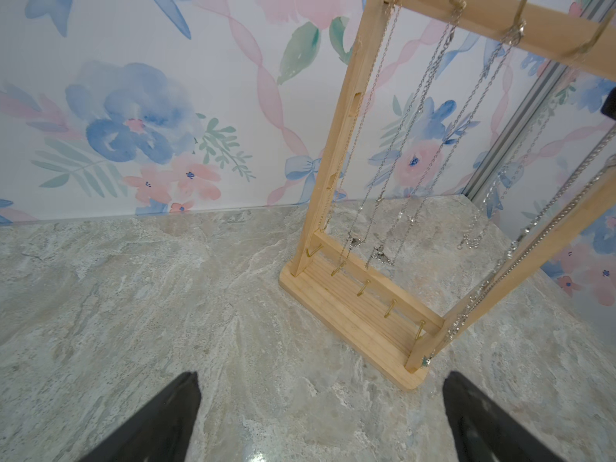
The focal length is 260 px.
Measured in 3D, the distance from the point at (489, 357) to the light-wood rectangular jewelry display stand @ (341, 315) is 240 mm.
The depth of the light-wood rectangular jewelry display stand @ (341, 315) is 380 mm.
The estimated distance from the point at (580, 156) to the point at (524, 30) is 575 mm.
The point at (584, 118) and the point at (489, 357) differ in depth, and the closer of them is the point at (489, 357).
